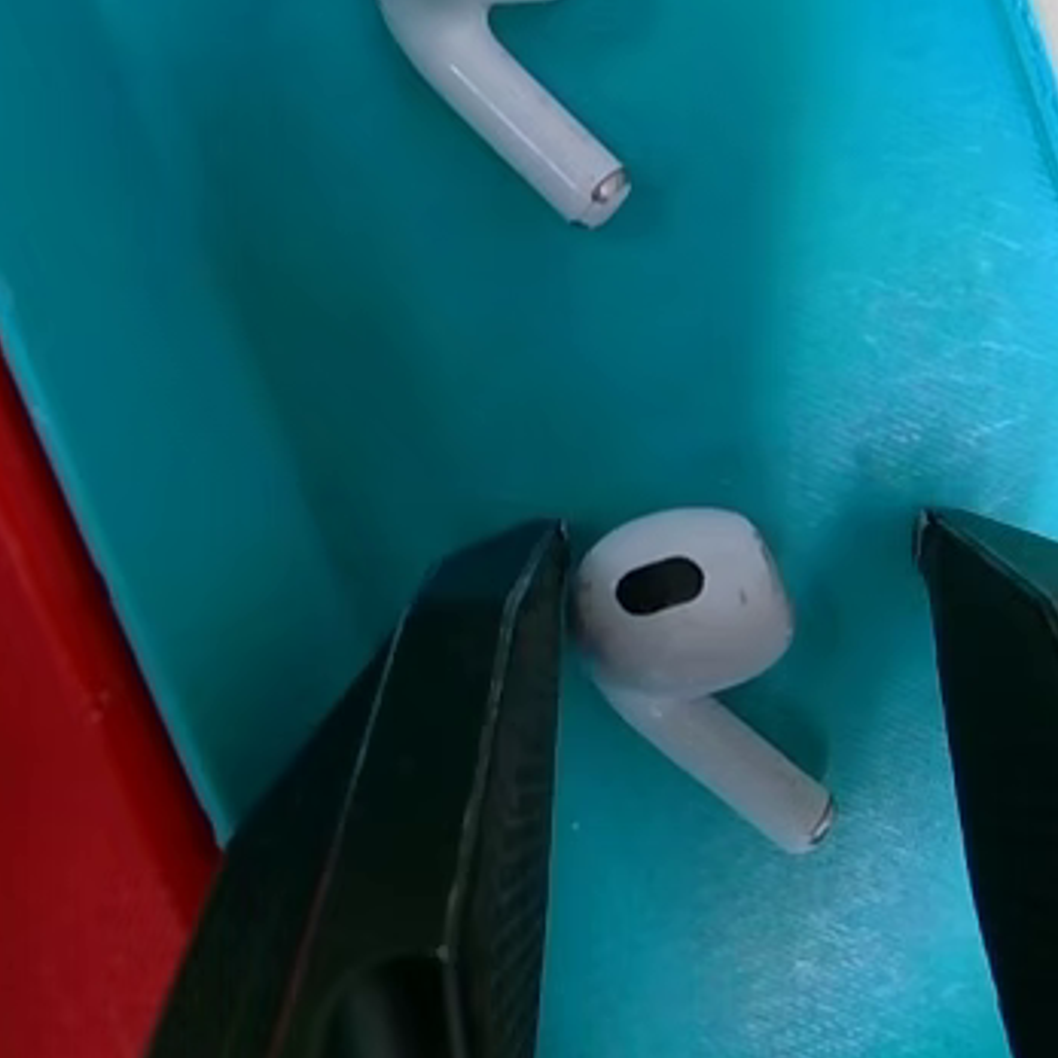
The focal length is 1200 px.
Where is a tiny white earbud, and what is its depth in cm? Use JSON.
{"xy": [678, 620], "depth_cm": 9.4}
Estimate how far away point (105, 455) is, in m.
0.080
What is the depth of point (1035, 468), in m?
0.103
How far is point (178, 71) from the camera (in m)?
0.101
